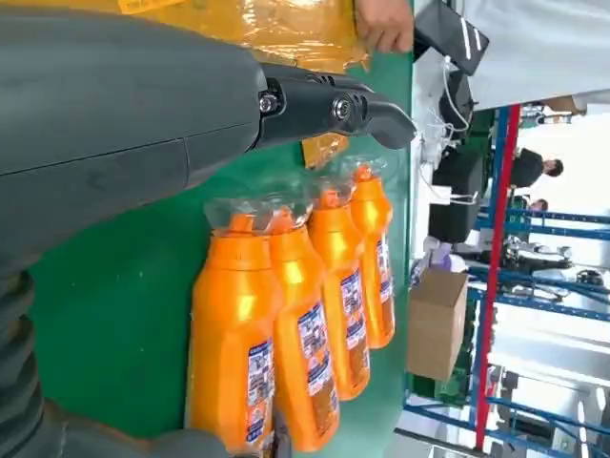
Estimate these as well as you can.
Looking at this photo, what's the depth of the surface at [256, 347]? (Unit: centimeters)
around 31.6 cm
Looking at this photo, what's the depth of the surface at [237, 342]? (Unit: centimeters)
around 30.6 cm
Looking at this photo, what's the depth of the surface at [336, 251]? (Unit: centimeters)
around 45.7 cm
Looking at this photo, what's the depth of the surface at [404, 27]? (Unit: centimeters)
around 55.2 cm
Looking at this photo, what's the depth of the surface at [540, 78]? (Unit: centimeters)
around 102.3 cm
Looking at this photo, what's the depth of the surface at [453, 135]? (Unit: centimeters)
around 108.0 cm
